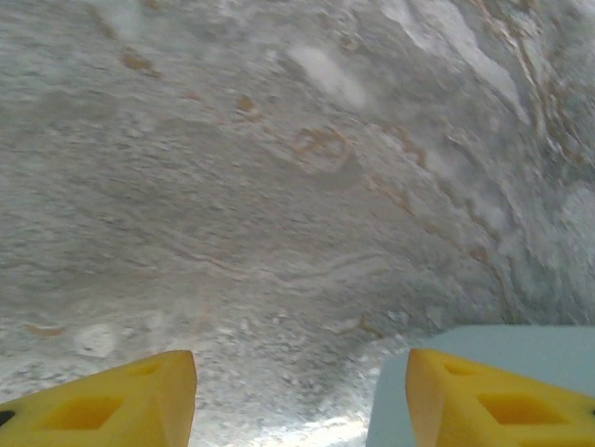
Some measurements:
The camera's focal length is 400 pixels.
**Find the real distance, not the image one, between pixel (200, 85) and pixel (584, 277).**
20.6 cm

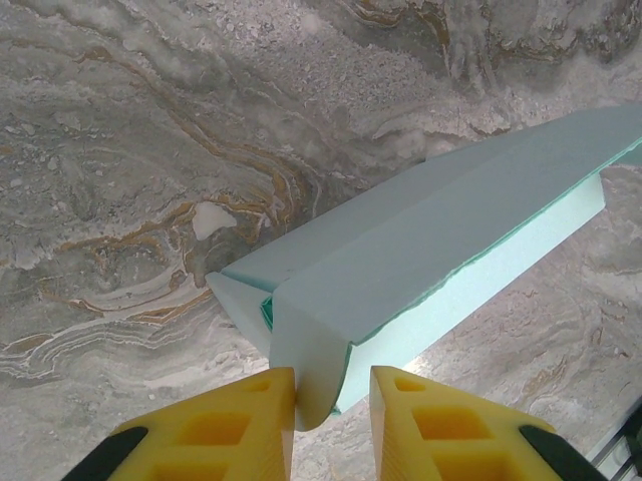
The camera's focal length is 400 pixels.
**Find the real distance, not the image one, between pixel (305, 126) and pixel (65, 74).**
11.6 cm

